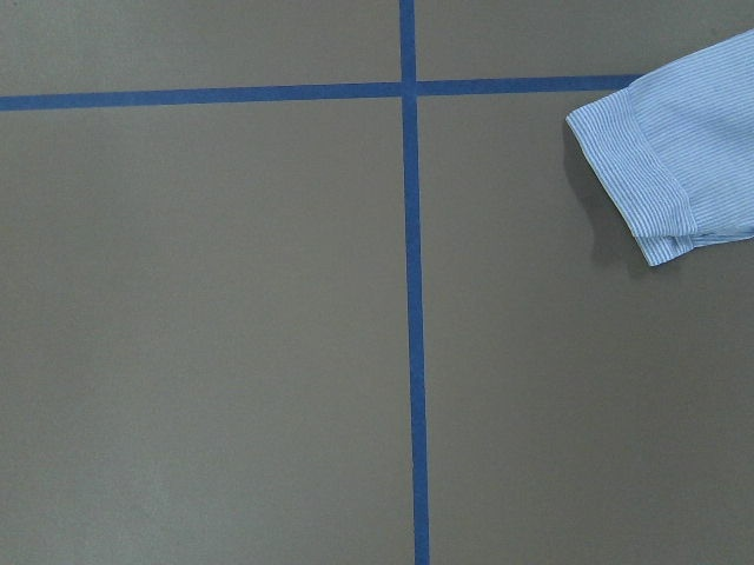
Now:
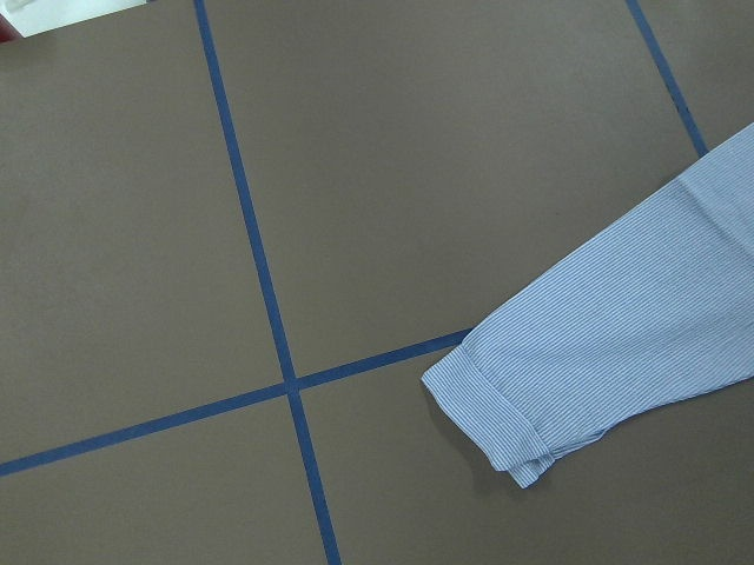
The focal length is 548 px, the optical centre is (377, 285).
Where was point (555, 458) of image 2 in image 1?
[694, 245]
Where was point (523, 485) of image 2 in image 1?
[653, 262]
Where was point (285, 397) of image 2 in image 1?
[399, 99]
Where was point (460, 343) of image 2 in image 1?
[624, 87]
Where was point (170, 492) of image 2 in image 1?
[247, 174]
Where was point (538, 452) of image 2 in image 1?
[686, 229]
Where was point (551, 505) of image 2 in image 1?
[674, 294]
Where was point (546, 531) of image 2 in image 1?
[659, 319]
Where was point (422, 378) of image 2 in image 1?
[568, 115]
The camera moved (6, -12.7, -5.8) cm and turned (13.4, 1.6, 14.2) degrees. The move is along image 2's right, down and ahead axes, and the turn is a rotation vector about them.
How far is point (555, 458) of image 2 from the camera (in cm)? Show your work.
Same point in image 1: (694, 245)
Lens distortion: small
Corrected for the turn = (694, 245) rotated by (-13.4, -1.6, -14.2) degrees = (669, 299)
Shift in y = 299 - 458 = -159 px
Pixels from centre = 299 - 285 = 14 px
Depth = (focal length · move down - pixels from centre · move ahead) / shift = (548 · (-12.7) - 14 · (-5.8)) / (-159) = (-6959.6 - (-81.2)) / (-159) = -6878.4 / (-159) = 43.3 cm
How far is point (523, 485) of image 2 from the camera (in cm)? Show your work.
Same point in image 1: (653, 262)
Lens distortion: small
Corrected for the turn = (653, 262) rotated by (-13.4, -1.6, -14.2) degrees = (637, 324)
Shift in y = 324 - 485 = -161 px
Pixels from centre = 324 - 285 = 39 px
Depth = (focal length · move down - pixels from centre · move ahead) / shift = (548 · (-12.7) - 39 · (-5.8)) / (-161) = (-6959.6 - (-226.2)) / (-161) = -6733.4 / (-161) = 41.8 cm
